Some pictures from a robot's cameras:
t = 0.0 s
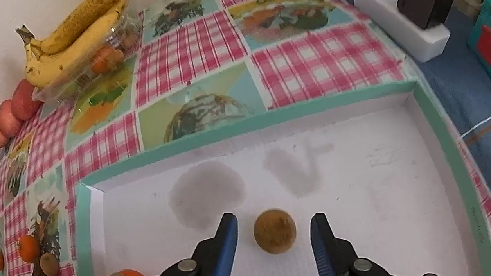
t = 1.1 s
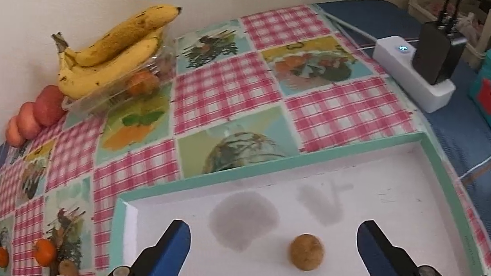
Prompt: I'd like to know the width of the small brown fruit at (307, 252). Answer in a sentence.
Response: The real width of the small brown fruit at (307, 252) is roughly 1.0 in.

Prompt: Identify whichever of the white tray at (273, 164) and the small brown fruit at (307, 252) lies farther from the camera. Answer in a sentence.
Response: As for the white tray at (273, 164) and the small brown fruit at (307, 252), the farther away is the white tray.

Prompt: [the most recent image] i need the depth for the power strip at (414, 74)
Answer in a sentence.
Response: The range from the camera to the power strip at (414, 74) is 9.2 in.

